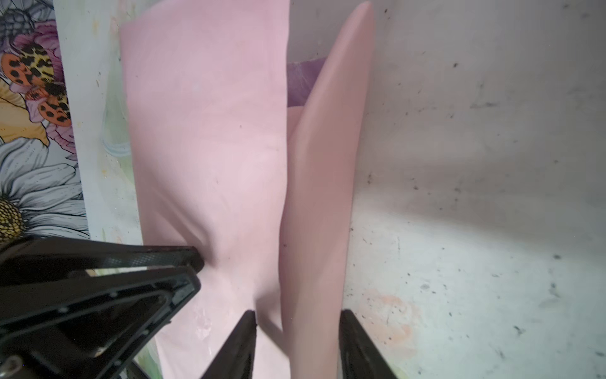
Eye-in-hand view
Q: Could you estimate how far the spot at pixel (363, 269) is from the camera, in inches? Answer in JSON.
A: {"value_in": 6}
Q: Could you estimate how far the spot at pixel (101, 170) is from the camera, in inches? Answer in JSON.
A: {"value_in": 16}
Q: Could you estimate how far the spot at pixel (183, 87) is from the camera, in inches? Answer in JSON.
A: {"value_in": 4}
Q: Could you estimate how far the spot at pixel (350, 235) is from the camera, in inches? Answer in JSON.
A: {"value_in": 6}
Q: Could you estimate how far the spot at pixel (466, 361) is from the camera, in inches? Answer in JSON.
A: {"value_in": 5}
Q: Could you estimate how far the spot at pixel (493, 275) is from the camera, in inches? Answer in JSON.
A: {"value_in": 4}
